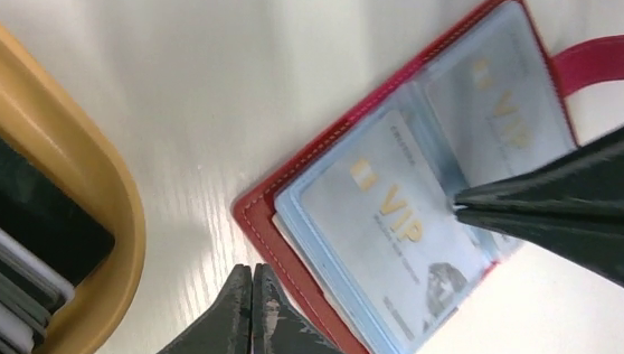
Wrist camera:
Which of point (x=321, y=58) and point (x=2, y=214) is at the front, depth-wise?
point (x=2, y=214)
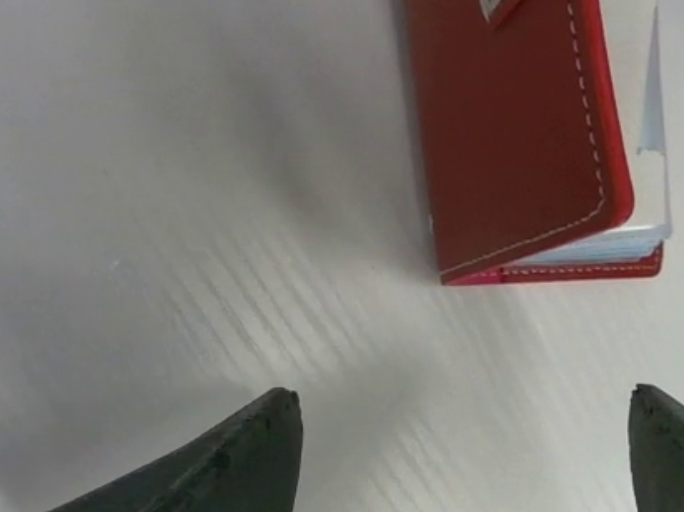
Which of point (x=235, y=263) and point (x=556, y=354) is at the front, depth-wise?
point (x=235, y=263)
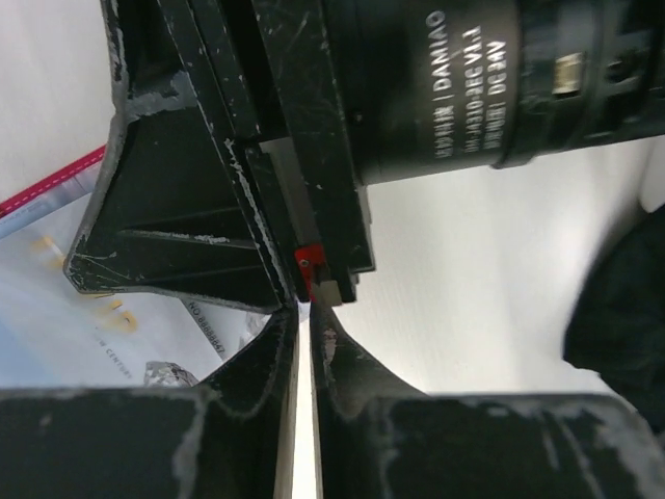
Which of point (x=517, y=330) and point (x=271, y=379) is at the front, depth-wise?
point (x=271, y=379)
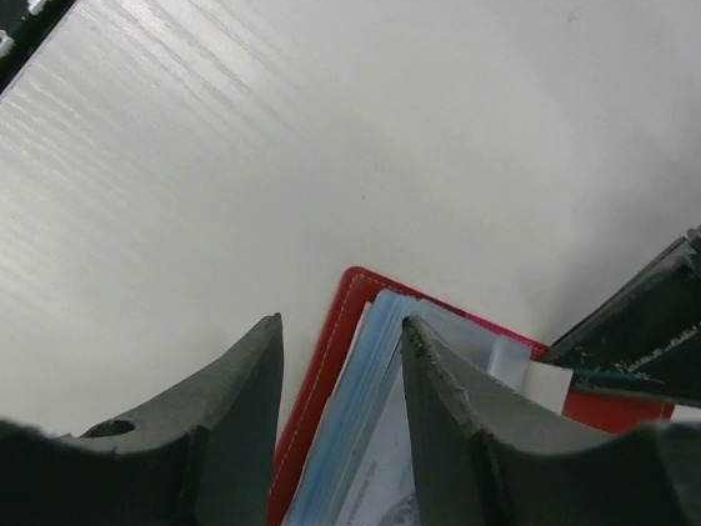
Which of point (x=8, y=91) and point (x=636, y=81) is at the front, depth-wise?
point (x=8, y=91)
